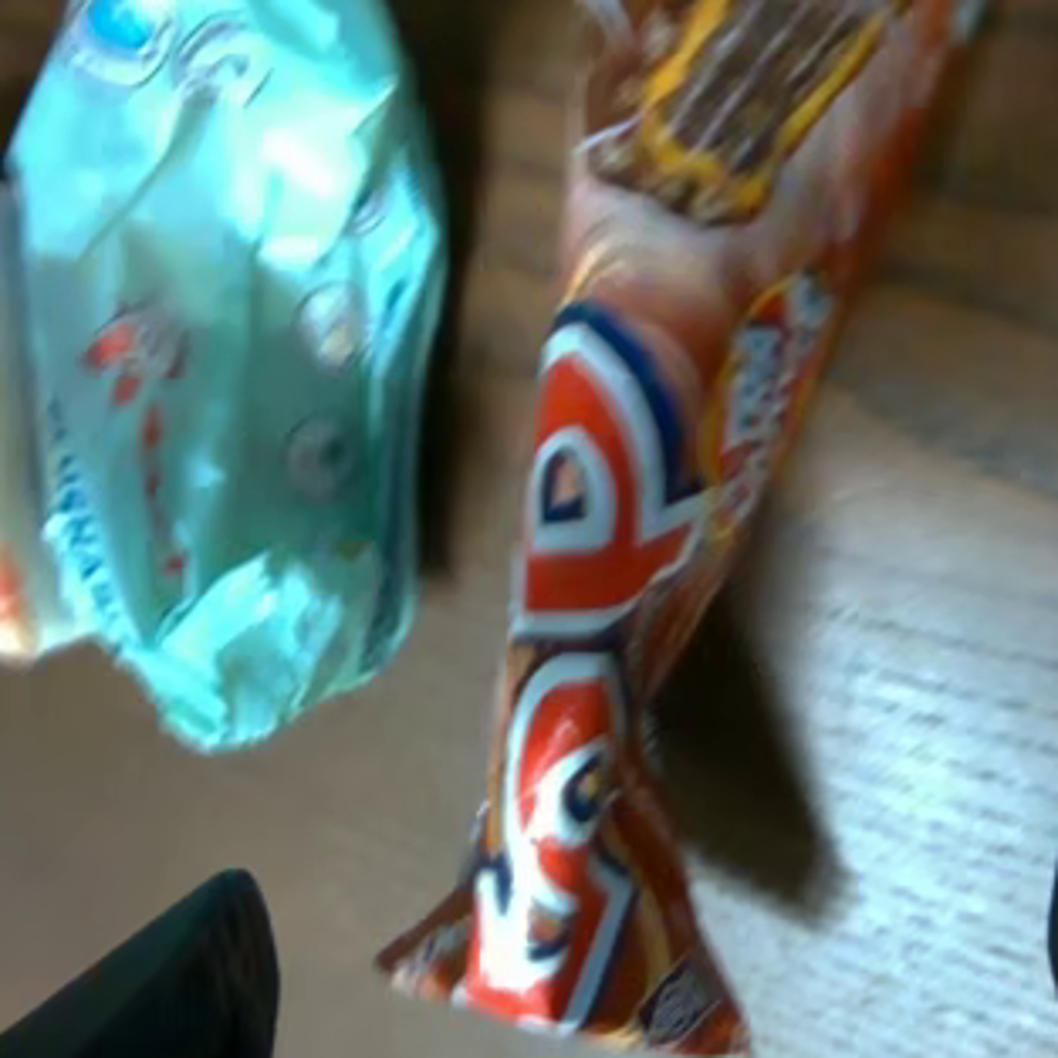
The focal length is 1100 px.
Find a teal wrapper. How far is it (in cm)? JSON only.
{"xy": [218, 147], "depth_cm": 12.2}
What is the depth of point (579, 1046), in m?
0.19
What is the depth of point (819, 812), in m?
0.15
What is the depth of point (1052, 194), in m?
0.12
